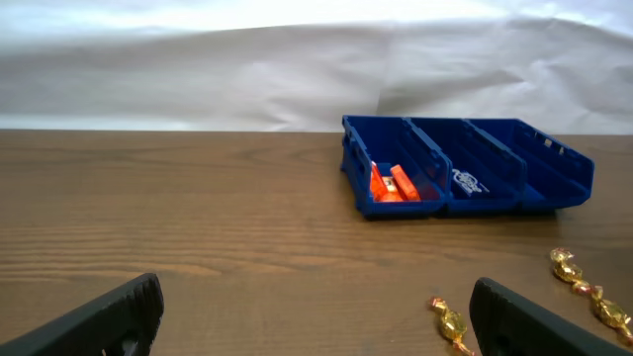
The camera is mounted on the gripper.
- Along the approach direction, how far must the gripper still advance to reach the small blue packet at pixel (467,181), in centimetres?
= 33.9
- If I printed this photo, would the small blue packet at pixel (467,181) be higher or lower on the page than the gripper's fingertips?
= higher
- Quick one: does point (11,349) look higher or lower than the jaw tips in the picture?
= lower
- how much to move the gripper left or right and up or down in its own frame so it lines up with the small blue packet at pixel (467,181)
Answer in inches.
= 7.8 right, 5.0 down
